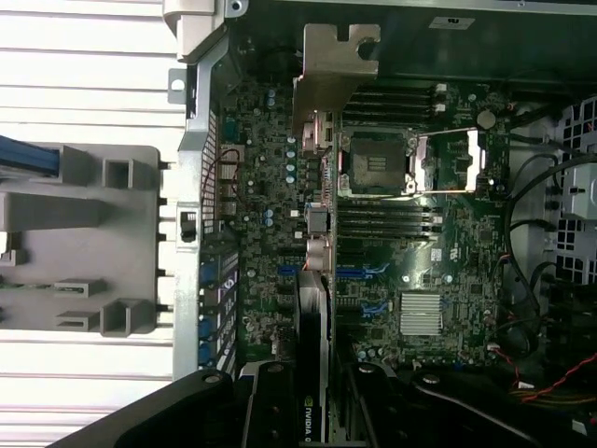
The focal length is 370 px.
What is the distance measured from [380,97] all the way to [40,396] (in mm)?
503

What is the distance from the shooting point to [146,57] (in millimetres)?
401

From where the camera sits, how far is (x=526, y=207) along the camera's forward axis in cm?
40.7

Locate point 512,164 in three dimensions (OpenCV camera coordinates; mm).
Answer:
(236, -70, 400)

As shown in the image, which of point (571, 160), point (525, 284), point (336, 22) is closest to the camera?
point (336, 22)

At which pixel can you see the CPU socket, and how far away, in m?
(373,163), 0.388 m

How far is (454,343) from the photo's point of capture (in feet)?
1.305

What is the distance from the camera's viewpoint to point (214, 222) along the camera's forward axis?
13.83 inches

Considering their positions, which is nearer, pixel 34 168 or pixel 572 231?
pixel 34 168

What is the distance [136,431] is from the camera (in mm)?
76

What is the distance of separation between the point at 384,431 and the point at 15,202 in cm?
30.7

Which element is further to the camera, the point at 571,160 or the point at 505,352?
the point at 505,352

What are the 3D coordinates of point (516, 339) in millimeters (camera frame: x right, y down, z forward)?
(236, 120, 392)

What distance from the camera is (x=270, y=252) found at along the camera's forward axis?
39.2cm

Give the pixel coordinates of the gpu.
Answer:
(315,279)

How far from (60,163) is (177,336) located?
24.2 centimetres

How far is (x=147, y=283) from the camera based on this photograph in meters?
0.407

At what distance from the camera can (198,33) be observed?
0.782ft

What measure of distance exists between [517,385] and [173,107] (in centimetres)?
45.9
